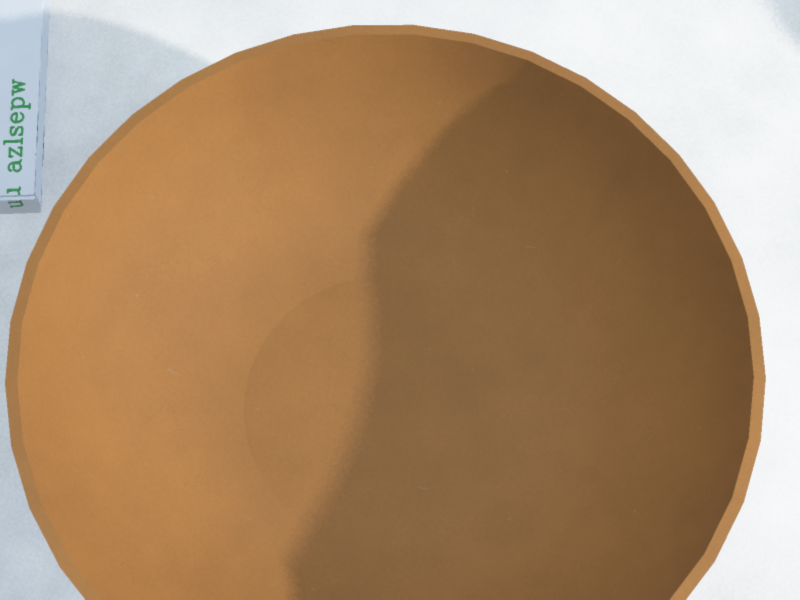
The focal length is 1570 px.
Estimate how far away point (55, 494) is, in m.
0.38
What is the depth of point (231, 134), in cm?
43.1
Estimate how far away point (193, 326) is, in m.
0.43
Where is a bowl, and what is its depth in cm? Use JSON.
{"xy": [385, 338], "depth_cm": 43.8}
